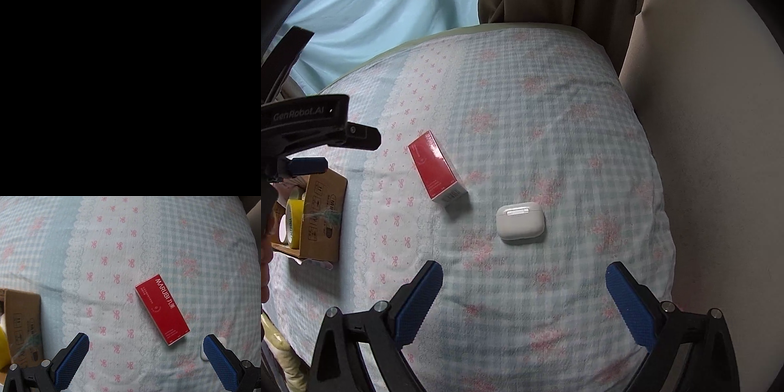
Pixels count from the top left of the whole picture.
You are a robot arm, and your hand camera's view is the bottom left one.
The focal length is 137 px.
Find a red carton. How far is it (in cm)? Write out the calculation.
Pixel: (162, 312)
Endpoints: (146, 280), (179, 339)
Apparent size = √((179 - 146)² + (339 - 280)²) = 68 px
Physical size ≈ 10.3 cm
Depth = focal length · physical size / apparent size = 137 · 10.3 / 68 = 20.8 cm
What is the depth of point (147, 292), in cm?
19.8
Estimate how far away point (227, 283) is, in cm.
26.0
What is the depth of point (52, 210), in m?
0.217
